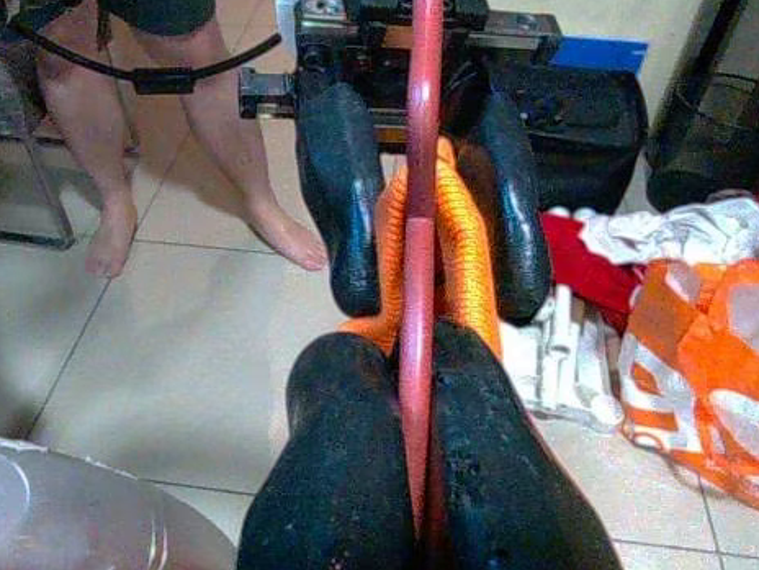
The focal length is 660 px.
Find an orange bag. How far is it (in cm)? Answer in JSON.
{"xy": [745, 366], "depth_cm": 83.6}
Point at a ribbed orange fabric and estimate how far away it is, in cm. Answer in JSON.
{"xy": [468, 300], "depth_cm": 11.5}
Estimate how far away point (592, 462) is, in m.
1.040
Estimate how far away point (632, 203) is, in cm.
144.7
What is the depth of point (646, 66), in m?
1.517
